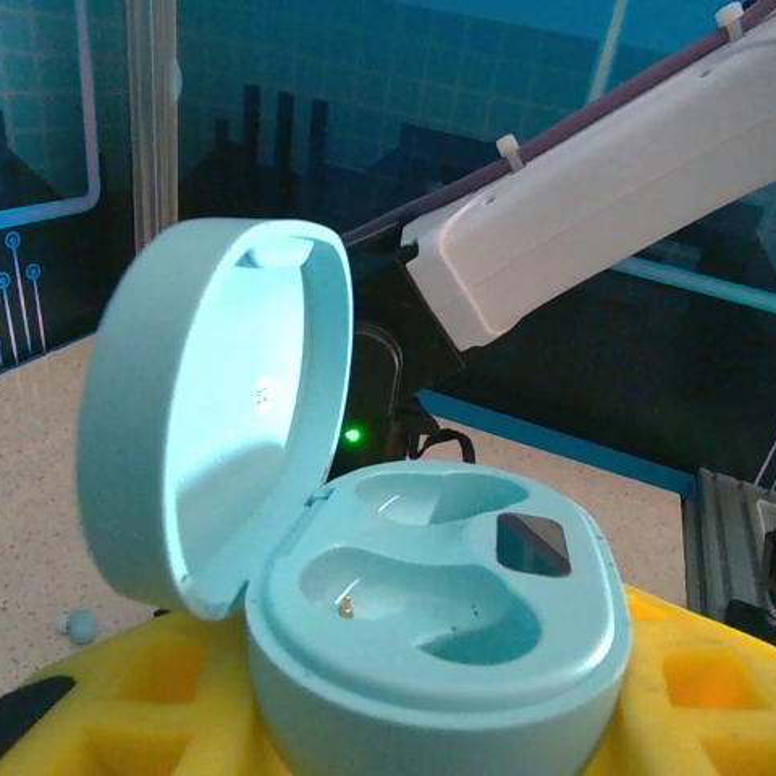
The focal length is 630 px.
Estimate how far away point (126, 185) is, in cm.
76.4
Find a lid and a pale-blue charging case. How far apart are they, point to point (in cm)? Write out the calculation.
Lid: pixel (157, 468), depth ~ 6.2 cm
Pale-blue charging case: pixel (416, 655), depth ~ 6.2 cm
Offset in the image plane ~ 3.2 cm
Depth offset = 6.2 - 6.2 = 0.0 cm
Distance = sqrt(offset in the image plane**2 + depth offset**2) = sqrt(3.2**2 + 0.0**2) = 3.2 cm
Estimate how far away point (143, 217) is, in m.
0.791
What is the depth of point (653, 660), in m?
0.071
